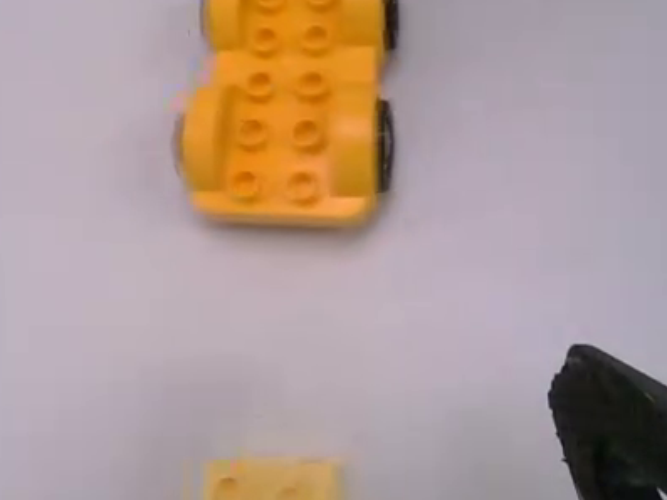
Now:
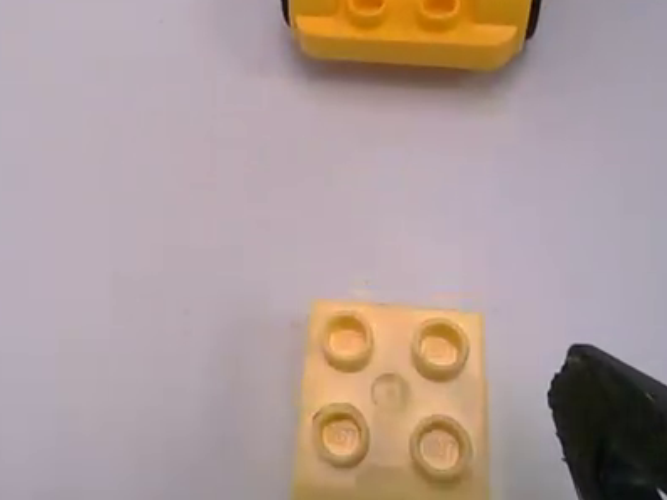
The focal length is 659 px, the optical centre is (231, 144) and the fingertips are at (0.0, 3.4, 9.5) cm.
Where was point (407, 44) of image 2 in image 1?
[281, 215]
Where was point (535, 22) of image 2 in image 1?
[388, 181]
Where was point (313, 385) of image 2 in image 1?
out of view
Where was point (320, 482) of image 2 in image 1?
out of view
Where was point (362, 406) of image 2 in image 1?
out of view
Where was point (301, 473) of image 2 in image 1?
out of view
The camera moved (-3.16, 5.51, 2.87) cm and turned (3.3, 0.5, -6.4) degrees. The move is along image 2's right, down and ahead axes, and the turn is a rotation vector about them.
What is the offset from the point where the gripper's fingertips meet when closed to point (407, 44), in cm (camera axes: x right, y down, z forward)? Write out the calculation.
Match in image 1: (281, 215)
Lens distortion: small
Without the rotation = (281, 215) rotated by (-3.3, -0.5, 6.4) degrees = (265, 258)
Parallax in y = 258 − 44 = 214 px
Pixels from centre = 258 − 144 = 114 px
Depth = (focal length × move down − pixels from centre × move ahead) ÷ parallax = (659 × 5.51 − 114 × 2.87) ÷ 214 = (3631.09 − 327.18) ÷ 214 = 3303.91 ÷ 214 = 15.4 cm
Right of the camera = (x − centre x) × depth ÷ focal length = (407 − 231) × 15.4 ÷ 659 = 4.1 cm
Down from the camera = (y − centre y) × depth ÷ focal length = (44 − 144) × 15.4 ÷ 659 = -2.3 cm
From the fingertips = (right, down, depth) − fingertips = (4.1, -2.3, 15.4) − (0.0, 3.4, 9.5) = (4.1, -5.7, 5.9) cm
Between the fingers? no
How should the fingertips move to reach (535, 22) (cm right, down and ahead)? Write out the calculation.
Match in image 1: (388, 181)
Lens distortion: small
Without the rotation = (388, 181) rotated by (-3.3, -0.5, 6.4) degrees = (376, 236)
Parallax in y = 236 − 22 = 214 px
Pixels from centre = 236 − 144 = 92 px
Depth = (focal length × move down − pixels from centre × move ahead) ÷ parallax = (659 × 5.51 − 92 × 2.87) ÷ 214 = (3631.09 − 264.04) ÷ 214 = 3367.05 ÷ 214 = 15.7 cm
Right of the camera = (x − centre x) × depth ÷ focal length = (535 − 231) × 15.7 ÷ 659 = 7.2 cm
Down from the camera = (y − centre y) × depth ÷ focal length = (22 − 144) × 15.7 ÷ 659 = -2.9 cm
From the fingertips = (right, down, depth) − fingertips = (7.2, -2.9, 15.7) − (0.0, 3.4, 9.5) = (7.2, -6.3, 6.2) cm
Between the fingers? no
